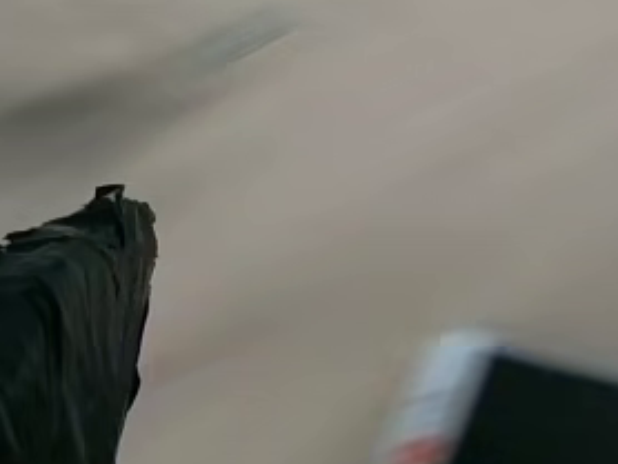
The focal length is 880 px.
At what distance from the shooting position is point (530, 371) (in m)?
0.253

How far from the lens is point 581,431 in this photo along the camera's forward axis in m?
0.237

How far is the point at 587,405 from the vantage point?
9.55 inches

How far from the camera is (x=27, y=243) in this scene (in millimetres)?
86

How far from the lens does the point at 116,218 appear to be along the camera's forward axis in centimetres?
9.7

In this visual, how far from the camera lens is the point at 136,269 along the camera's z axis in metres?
0.098

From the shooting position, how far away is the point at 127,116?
1.236 ft

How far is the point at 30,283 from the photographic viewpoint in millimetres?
75

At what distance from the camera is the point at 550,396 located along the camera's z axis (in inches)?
9.68
